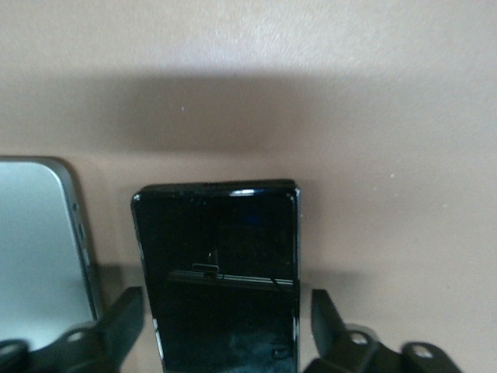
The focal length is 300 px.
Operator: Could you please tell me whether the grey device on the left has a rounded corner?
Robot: Yes, it does.
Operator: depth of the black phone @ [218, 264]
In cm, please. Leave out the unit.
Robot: 13.1
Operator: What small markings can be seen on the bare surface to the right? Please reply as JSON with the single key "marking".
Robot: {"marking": "small white specks"}
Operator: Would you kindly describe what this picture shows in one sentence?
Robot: A glossy black phone lies on a tan surface between two dark gripper fingers, with part of a silver-grey device to its left.
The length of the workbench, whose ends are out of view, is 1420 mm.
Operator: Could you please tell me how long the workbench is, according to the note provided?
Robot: The workbench is 1420 mm long.
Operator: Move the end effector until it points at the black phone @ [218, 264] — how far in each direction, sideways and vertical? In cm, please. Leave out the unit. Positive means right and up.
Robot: -0.3, +3.0
